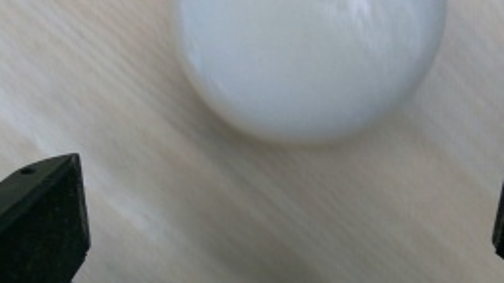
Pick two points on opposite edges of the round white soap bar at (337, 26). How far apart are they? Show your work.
True size: about 6.2 cm
Edges: (175, 26), (442, 26)
Size in pixels = 442 - 175 = 267 px
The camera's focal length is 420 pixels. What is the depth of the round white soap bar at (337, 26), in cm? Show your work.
Distance = focal length * true size / size in pixels = 420 * 6.2 / 267 = 9.8 cm
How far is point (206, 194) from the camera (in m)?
0.129
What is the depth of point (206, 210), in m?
0.129
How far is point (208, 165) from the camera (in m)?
0.128
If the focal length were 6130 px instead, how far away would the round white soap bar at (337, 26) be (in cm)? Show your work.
Distance = focal length * true size / size in pixels = 6130 * 6.2 / 267 = 142.3 cm
